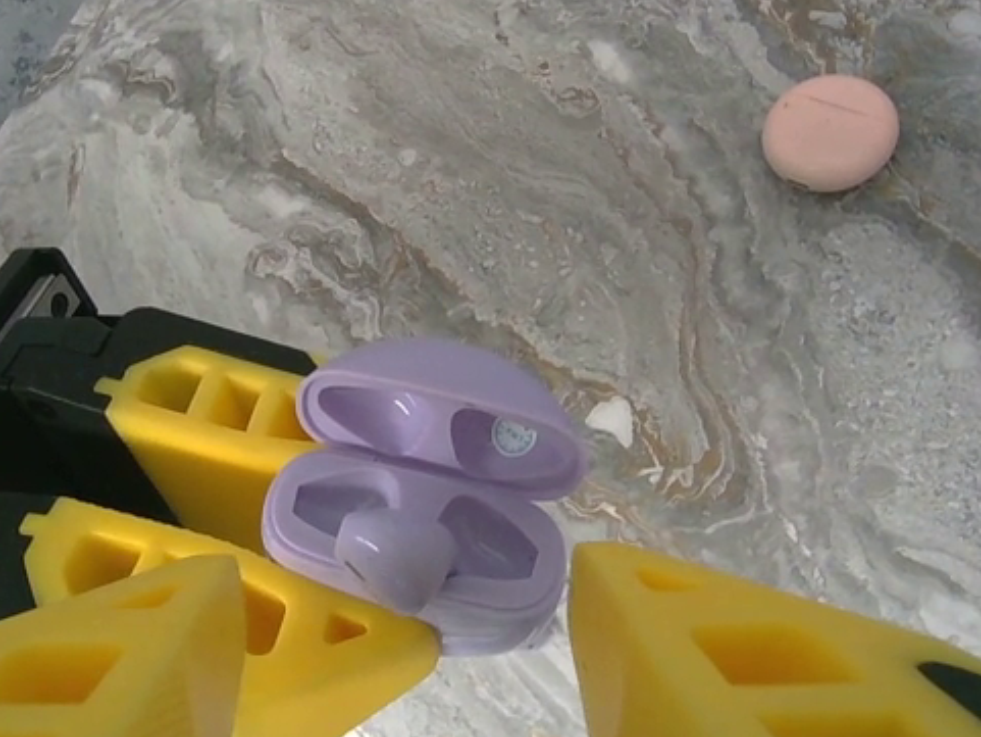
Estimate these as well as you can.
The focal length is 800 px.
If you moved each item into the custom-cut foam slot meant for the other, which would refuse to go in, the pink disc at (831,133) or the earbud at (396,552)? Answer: The pink disc
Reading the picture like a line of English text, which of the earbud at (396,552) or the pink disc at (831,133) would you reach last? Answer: The pink disc
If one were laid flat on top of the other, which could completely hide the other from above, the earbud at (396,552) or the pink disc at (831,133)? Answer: The pink disc
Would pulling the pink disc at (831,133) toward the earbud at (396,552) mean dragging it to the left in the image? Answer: Yes
